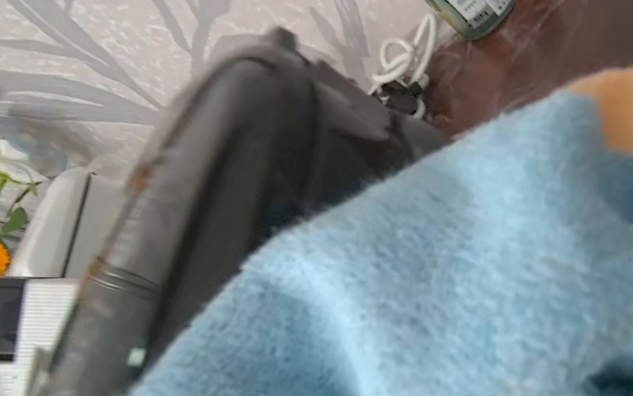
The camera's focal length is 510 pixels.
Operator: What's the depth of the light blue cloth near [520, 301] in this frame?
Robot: 0.059 meters
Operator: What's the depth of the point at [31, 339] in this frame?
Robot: 0.233 meters
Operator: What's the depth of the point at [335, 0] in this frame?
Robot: 0.523 meters
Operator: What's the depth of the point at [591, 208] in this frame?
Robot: 0.061 meters
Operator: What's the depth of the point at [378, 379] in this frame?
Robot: 0.064 meters
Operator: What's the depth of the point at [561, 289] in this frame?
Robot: 0.058 meters
